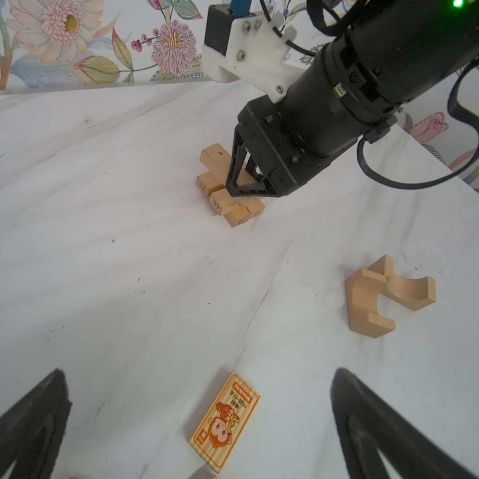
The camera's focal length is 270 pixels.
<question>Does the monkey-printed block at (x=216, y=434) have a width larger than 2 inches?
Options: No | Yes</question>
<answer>No</answer>
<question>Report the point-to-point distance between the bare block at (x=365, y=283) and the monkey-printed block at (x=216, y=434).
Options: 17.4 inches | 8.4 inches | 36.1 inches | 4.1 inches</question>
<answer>8.4 inches</answer>
